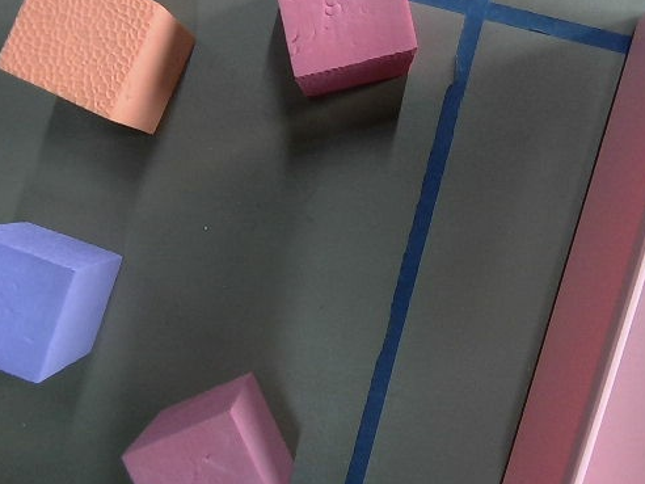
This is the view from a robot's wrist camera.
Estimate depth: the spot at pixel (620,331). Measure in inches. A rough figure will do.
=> Roughly 9 inches
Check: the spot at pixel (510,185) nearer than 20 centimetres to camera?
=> No
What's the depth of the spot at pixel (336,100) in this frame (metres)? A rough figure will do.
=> Roughly 0.34 metres
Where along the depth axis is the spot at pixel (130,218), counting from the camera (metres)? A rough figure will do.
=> Roughly 0.35 metres
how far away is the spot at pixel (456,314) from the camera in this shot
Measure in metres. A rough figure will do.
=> Roughly 0.34 metres
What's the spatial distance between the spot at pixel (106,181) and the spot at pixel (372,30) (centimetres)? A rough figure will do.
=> Roughly 17 centimetres
